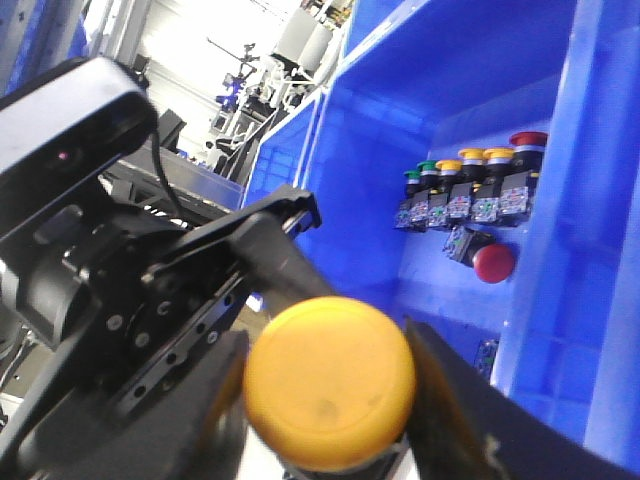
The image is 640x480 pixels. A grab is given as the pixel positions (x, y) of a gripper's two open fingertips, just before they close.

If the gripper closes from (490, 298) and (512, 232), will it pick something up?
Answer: Yes

